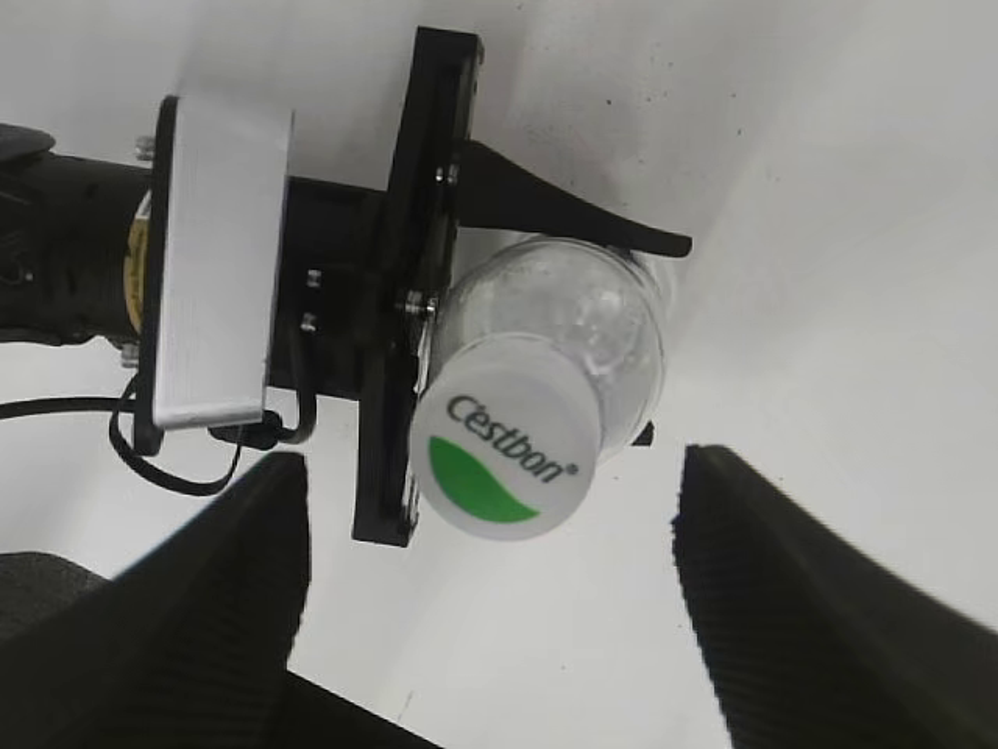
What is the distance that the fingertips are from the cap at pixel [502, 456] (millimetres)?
8
